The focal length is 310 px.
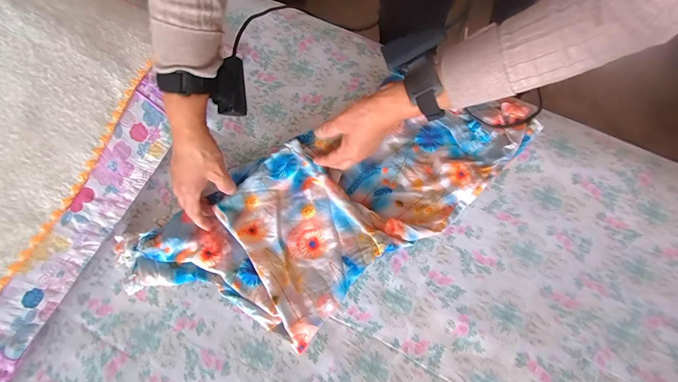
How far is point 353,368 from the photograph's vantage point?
0.432 m

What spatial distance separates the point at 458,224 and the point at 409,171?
0.112m

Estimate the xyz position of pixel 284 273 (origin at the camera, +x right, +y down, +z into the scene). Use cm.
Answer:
(-7.7, 11.5, 44.2)

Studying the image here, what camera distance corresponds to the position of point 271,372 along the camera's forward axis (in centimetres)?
42.5

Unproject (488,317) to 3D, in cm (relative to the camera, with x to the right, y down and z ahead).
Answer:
(21.6, 18.3, 45.4)

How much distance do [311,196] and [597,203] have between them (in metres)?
0.454

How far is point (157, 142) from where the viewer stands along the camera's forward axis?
0.480 m

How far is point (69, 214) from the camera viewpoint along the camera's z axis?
43.2cm

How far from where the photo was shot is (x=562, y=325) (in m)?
0.448

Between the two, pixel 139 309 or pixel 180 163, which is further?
pixel 139 309

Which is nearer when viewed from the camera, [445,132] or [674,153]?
[445,132]

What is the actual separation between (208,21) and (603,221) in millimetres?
621

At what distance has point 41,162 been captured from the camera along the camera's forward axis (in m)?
0.420

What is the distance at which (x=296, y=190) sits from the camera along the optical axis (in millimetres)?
477

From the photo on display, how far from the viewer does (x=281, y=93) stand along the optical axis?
54.8 cm

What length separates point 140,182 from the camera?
18.64 inches

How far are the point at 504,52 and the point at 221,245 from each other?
1.381ft

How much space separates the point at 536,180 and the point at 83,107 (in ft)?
2.268

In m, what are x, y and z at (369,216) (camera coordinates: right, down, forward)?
(0.046, 0.038, 0.471)

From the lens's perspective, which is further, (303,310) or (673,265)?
(673,265)

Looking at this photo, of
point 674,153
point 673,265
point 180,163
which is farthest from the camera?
point 674,153

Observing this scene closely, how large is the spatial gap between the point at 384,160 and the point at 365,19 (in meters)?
1.131

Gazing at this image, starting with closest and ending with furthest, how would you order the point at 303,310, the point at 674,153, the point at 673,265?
the point at 303,310 < the point at 673,265 < the point at 674,153
